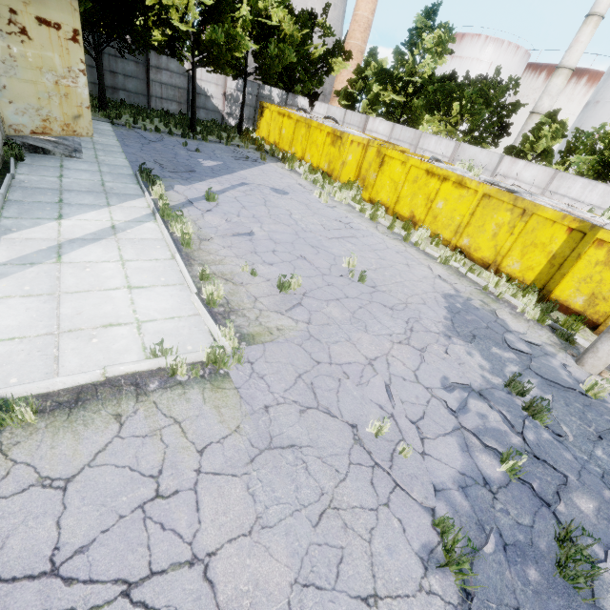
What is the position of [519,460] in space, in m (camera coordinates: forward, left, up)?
(4.34, -3.06, -2.22)

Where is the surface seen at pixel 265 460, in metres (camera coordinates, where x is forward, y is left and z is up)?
(3.55, 0.46, -1.82)

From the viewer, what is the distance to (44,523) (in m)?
2.64

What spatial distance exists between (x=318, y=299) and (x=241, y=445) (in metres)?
3.77

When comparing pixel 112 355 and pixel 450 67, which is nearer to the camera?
pixel 112 355

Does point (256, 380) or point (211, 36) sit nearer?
point (256, 380)

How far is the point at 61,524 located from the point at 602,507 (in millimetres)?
6372

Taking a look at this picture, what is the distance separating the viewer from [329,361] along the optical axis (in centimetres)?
521

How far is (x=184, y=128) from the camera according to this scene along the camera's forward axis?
19.4m

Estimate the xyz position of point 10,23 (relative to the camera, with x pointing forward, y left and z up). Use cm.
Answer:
(843, 813, 778)

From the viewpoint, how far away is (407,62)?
2369cm

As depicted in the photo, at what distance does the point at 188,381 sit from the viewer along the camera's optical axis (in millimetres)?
4180

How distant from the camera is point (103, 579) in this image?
8.05ft

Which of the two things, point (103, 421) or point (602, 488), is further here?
point (602, 488)

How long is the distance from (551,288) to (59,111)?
17.2m

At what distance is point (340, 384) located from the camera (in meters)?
4.75

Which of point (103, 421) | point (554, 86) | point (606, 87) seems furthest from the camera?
point (554, 86)

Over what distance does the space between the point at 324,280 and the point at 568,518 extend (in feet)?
18.8

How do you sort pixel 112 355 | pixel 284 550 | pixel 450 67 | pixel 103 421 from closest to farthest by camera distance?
pixel 284 550, pixel 103 421, pixel 112 355, pixel 450 67

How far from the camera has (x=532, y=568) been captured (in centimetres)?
328

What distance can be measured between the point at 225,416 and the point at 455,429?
11.2 feet

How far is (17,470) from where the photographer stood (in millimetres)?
2898

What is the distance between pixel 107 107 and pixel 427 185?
18.4 metres
